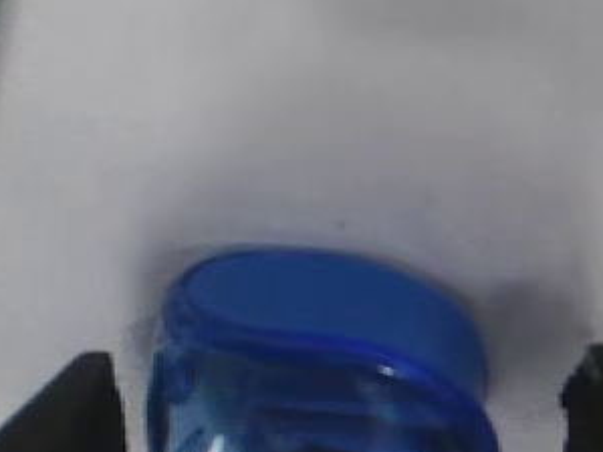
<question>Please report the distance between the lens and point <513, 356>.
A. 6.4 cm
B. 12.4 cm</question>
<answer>B</answer>
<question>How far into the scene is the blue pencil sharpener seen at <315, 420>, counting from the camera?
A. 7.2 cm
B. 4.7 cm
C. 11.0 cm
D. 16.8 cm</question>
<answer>C</answer>
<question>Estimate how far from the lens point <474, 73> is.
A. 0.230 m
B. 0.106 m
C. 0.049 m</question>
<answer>B</answer>
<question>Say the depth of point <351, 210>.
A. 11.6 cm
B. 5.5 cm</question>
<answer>A</answer>
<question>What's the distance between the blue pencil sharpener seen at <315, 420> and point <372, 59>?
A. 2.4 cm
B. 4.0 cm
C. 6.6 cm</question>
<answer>B</answer>
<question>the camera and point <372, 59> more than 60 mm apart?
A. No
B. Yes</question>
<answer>B</answer>
